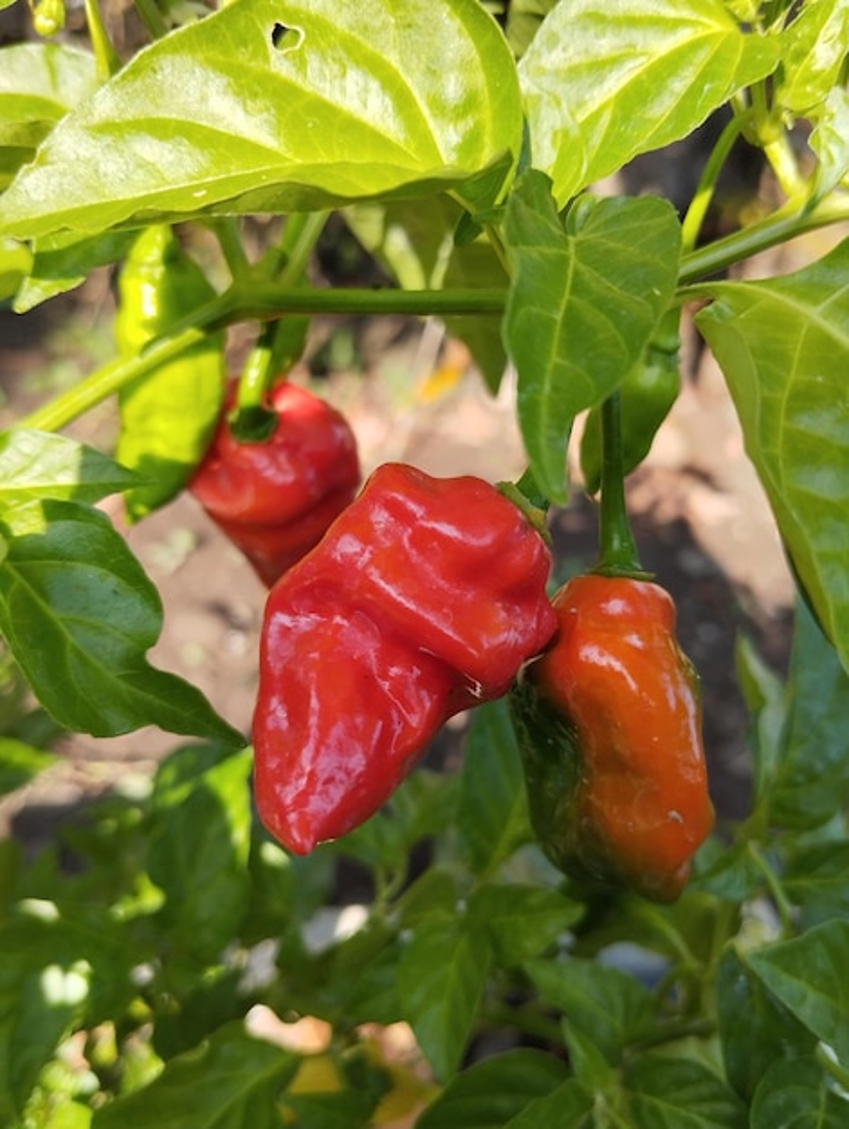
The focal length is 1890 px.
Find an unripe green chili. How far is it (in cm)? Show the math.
Pixel: (173, 385)
Edge pixels: (163, 226), (163, 504)
Span in pixels = 504 - 226 = 278 px
Real span ≈ 4.9 cm
Depth = focal length * real span / span in pixels = 1890 * 4.9 / 278 = 33.3 cm
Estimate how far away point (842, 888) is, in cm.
31.5
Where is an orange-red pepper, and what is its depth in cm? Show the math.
Pixel: (617, 738)
Edge pixels: (599, 576), (635, 890)
Span in pixels = sqrt((635 - 599)^2 + (890 - 576)^2) = 316 px
Real span ≈ 4.7 cm
Depth = focal length * real span / span in pixels = 1890 * 4.7 / 316 = 28.1 cm
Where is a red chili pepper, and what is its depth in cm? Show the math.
Pixel: (388, 644)
Edge pixels: (269, 828), (492, 489)
Span in pixels = sqrt((492 - 269)^2 + (828 - 489)^2) = 406 px
Real span ≈ 5.6 cm
Depth = focal length * real span / span in pixels = 1890 * 5.6 / 406 = 26.1 cm
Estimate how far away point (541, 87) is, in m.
0.245
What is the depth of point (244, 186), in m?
0.224
